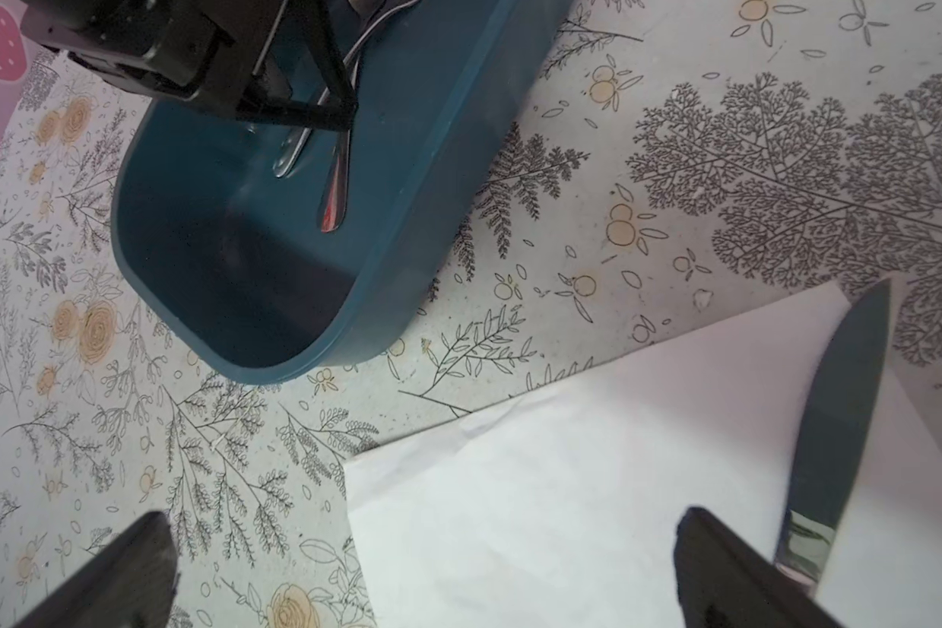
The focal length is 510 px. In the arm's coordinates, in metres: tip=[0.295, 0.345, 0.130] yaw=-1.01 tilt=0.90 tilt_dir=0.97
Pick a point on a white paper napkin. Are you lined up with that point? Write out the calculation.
White paper napkin: at (572, 517)
Spot straight below the gripper: (558, 490)
Offset right in the picture ~ 0.004 m
Offset up in the picture ~ -0.008 m
Picture right, in the arm's axes = (cos(yaw), sin(yaw)) = (cos(-1.01), sin(-1.01)) = (0.532, -0.847)
Picture up, in the arm's axes = (-sin(yaw), cos(yaw)) = (0.847, 0.532)
Move = offset right * picture right + offset up * picture up = 0.004 * (0.532, -0.847) + (-0.008) * (0.847, 0.532) = (-0.005, -0.008) m
New position = tip + move = (0.295, 0.345) + (-0.005, -0.008) = (0.290, 0.337) m
Length of the move = sqrt((-0.005)**2 + (-0.008)**2) = 0.009 m
Lined up (within 0.02 m)? 0.009 < 0.02, so yes
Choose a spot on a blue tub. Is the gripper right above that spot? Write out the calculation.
Blue tub: at (493, 137)
Spot straight below the gripper: (558, 490)
Offset right in the picture ~ -0.009 m
Offset up in the picture ~ 0.126 m
Picture right, in the arm's axes = (cos(yaw), sin(yaw)) = (cos(-1.01), sin(-1.01)) = (0.532, -0.847)
Picture up, in the arm's axes = (-sin(yaw), cos(yaw)) = (0.847, 0.532)
Move = offset right * picture right + offset up * picture up = -0.009 * (0.532, -0.847) + 0.126 * (0.847, 0.532) = (0.102, 0.075) m
New position = tip + move = (0.295, 0.345) + (0.102, 0.075) = (0.397, 0.420) m
Length of the move = sqrt(0.102**2 + 0.075**2) = 0.127 m
Lined up (within 0.02 m)? 0.127 >= 0.02, so no
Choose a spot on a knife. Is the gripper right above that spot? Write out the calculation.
Knife: at (841, 422)
Spot straight below the gripper: (558, 490)
Offset right in the picture ~ 0.088 m
Offset up in the picture ~ 0.020 m
Picture right, in the arm's axes = (cos(yaw), sin(yaw)) = (cos(-1.01), sin(-1.01)) = (0.532, -0.847)
Picture up, in the arm's axes = (-sin(yaw), cos(yaw)) = (0.847, 0.532)
Move = offset right * picture right + offset up * picture up = 0.088 * (0.532, -0.847) + 0.020 * (0.847, 0.532) = (0.064, -0.064) m
New position = tip + move = (0.295, 0.345) + (0.064, -0.064) = (0.359, 0.281) m
Length of the move = sqrt(0.064**2 + (-0.064)**2) = 0.091 m
Lined up (within 0.02 m)? 0.091 >= 0.02, so no
